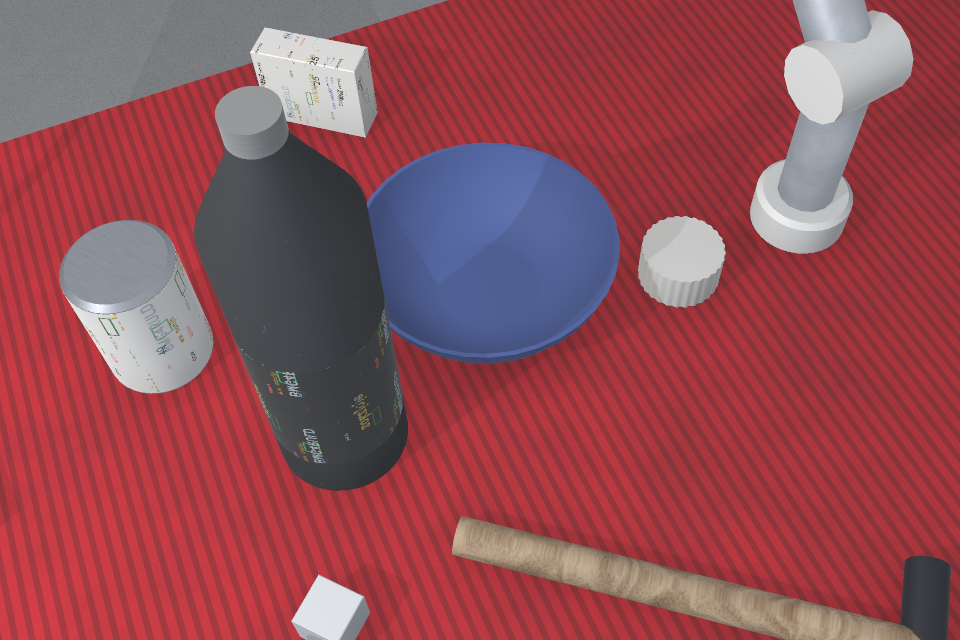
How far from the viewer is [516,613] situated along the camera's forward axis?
67.0 cm

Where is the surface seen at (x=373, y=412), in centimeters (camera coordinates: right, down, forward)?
(-6.4, 5.6, 65.4)

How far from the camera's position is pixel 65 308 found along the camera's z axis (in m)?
0.806

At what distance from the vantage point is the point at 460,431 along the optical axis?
740 millimetres

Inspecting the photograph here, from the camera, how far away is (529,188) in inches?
32.12

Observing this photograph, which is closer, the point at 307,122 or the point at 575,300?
the point at 575,300

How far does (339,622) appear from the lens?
638 millimetres

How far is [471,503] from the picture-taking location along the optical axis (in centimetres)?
71.0

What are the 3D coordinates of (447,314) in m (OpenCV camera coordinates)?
(-0.024, -0.004, 0.787)

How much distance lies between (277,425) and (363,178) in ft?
0.890

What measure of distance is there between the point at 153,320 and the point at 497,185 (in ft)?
0.904

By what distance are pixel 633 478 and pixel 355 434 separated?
0.621 ft

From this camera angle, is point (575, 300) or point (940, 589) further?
point (575, 300)

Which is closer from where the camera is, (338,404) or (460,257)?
(338,404)

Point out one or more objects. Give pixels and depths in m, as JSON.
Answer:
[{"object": "box", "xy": [317, 80], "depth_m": 0.848}, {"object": "cap", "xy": [681, 261], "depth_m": 0.772}]

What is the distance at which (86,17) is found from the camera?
2.235m

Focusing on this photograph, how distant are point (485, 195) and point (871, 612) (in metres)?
0.395

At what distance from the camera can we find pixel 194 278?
817 millimetres
